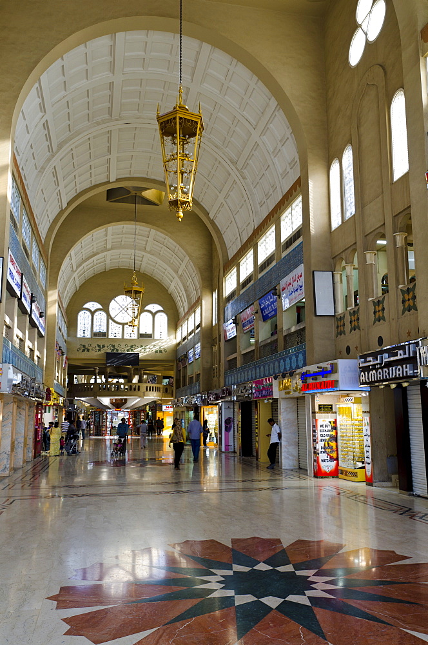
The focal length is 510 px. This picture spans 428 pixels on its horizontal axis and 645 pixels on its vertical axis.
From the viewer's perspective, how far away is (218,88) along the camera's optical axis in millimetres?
16219

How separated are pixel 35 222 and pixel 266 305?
8957 millimetres

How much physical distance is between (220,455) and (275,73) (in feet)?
43.3

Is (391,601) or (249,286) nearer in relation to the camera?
(391,601)

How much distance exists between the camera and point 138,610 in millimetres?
3713

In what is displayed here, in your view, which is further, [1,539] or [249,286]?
[249,286]

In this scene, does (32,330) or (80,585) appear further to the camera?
(32,330)

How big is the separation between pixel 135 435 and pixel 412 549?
40.4m

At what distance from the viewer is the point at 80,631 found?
3379mm

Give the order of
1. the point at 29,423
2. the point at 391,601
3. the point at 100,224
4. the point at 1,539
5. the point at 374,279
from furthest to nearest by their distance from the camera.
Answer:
the point at 100,224 > the point at 29,423 > the point at 374,279 > the point at 1,539 > the point at 391,601

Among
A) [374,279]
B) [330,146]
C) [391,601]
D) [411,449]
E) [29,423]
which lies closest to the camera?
[391,601]

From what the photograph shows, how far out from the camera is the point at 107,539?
596 cm

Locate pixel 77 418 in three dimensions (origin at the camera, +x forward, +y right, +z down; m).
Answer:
(43.06, -11.64, 8.19)

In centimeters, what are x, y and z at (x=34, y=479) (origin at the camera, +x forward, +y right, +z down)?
(1203, -426, 373)

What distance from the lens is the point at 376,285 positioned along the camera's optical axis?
1102 centimetres

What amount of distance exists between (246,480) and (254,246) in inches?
384

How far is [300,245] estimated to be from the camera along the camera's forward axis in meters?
14.4

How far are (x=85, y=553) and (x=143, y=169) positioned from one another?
19315 millimetres

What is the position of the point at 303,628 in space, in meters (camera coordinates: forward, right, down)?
(3.37, 0.59, 2.03)

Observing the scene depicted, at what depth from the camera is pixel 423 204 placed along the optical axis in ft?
28.0

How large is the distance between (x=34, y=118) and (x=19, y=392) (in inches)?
303

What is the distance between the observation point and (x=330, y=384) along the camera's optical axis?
11.4m

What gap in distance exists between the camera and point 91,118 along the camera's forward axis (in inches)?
682
